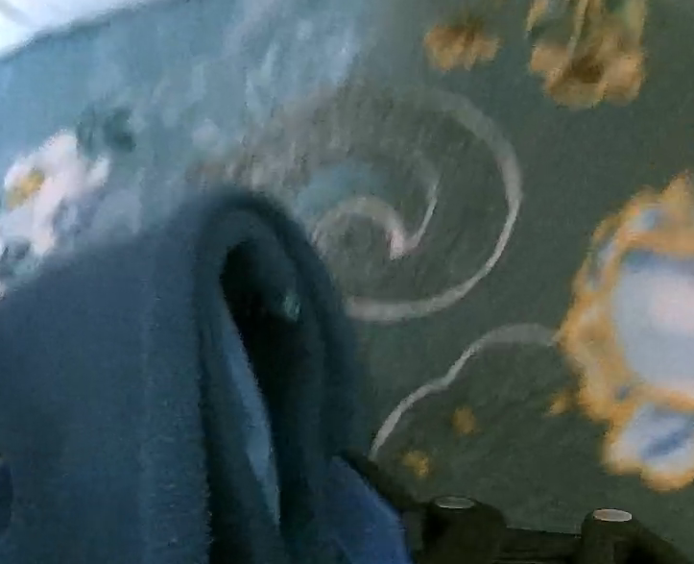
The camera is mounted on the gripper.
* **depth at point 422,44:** 27.4 centimeters
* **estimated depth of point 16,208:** 37.1 centimeters
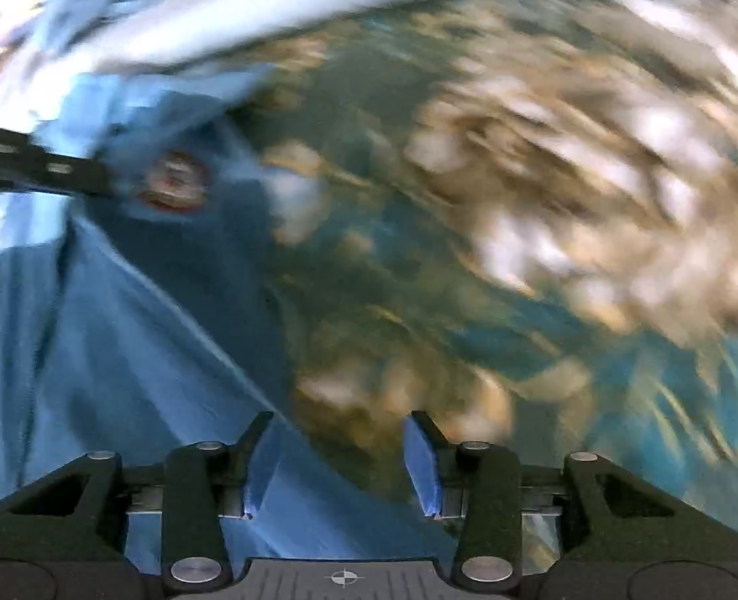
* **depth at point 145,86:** 38.1 centimeters
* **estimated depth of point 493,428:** 20.5 centimeters
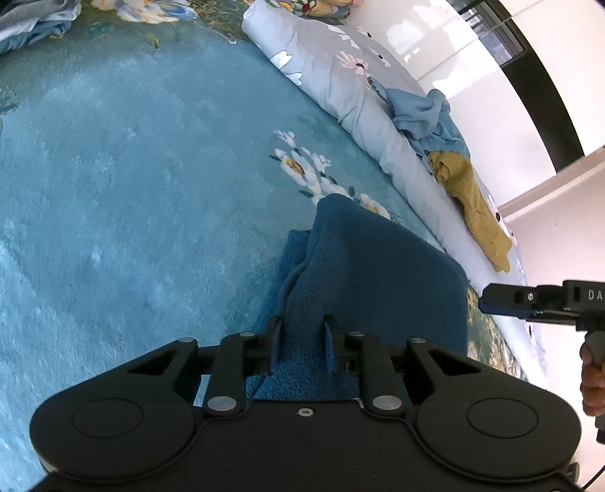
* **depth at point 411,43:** 119.8 centimeters
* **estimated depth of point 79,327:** 11.9 centimeters
